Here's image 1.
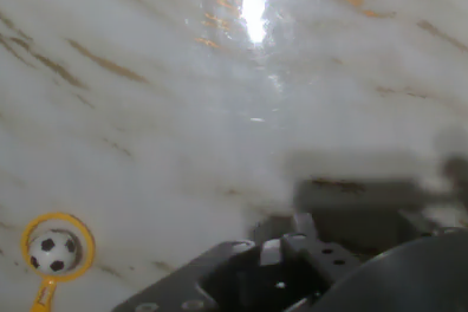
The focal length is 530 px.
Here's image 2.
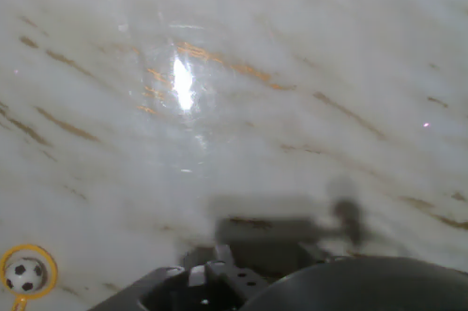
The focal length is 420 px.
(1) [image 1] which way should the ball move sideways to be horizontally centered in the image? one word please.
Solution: right
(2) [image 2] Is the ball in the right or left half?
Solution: left
